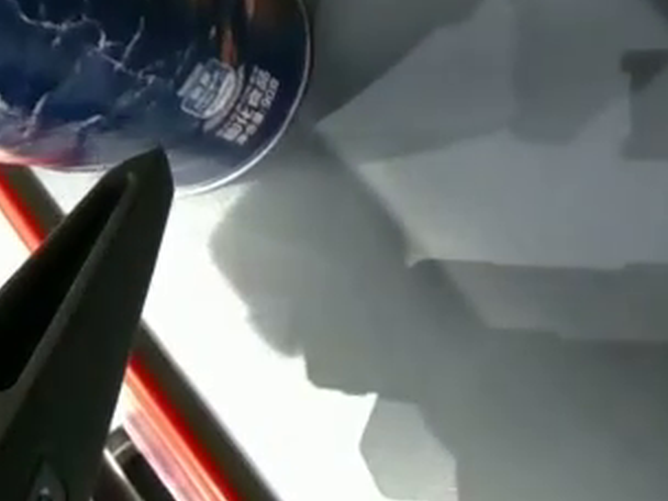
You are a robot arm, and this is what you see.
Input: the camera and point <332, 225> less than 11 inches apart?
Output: yes
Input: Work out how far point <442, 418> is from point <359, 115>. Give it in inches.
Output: Roughly 3.1 inches in a straight line.
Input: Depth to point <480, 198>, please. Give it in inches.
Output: Approximately 6.9 inches.
